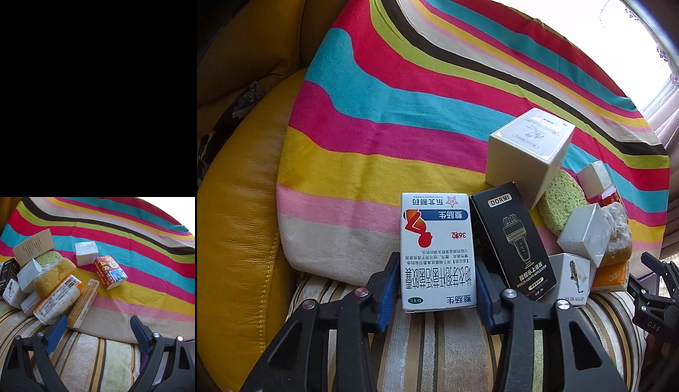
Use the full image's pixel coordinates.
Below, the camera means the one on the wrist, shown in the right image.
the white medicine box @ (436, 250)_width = 4 cm
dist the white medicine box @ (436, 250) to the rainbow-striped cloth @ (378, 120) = 15 cm
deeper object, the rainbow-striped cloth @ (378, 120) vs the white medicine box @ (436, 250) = the rainbow-striped cloth
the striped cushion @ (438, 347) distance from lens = 9 cm
